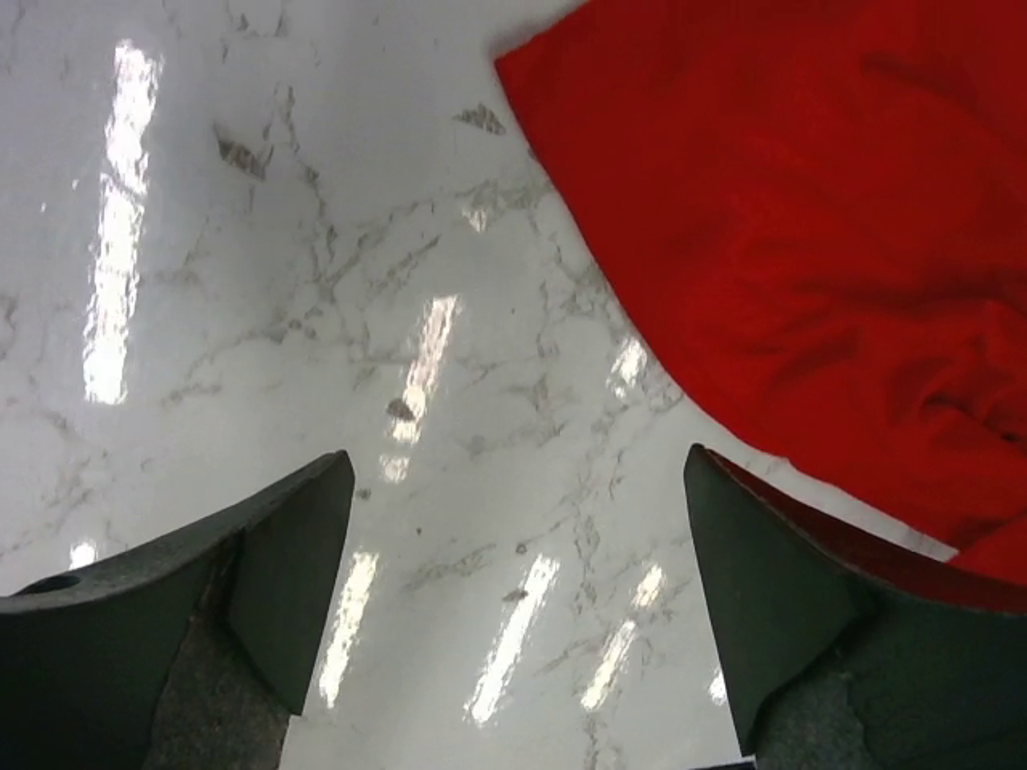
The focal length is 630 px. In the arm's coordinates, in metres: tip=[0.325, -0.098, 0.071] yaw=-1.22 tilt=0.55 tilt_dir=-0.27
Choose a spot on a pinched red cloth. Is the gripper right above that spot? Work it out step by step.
Pinched red cloth: pixel (790, 177)
Where the gripper would land: (450, 366)
Gap right in the image: about 0.118 m
Gap up in the image: about 0.054 m
Image right, in the arm's axes = (cos(yaw), sin(yaw)) = (cos(-1.22), sin(-1.22)) = (0.344, -0.939)
Image up, in the arm's axes = (-sin(yaw), cos(yaw)) = (0.939, 0.344)
Move = gap right * image right + gap up * image up = 0.118 * (0.344, -0.939) + 0.054 * (0.939, 0.344) = (0.091, -0.092) m
Goal = tip + move = (0.325, -0.098) + (0.091, -0.092) = (0.416, -0.190) m
Distance to move = sqrt(0.091^2 + (-0.092)^2) = 0.129 m
Lined up (within 0.02 m)? 0.129 >= 0.02, so no
